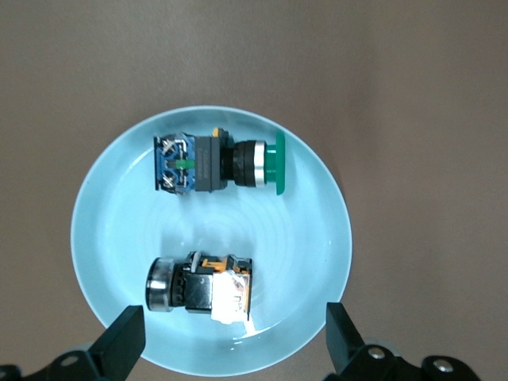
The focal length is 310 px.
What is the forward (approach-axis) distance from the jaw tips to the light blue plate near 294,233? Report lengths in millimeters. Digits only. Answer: 53
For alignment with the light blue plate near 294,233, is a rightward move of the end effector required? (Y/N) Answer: Y
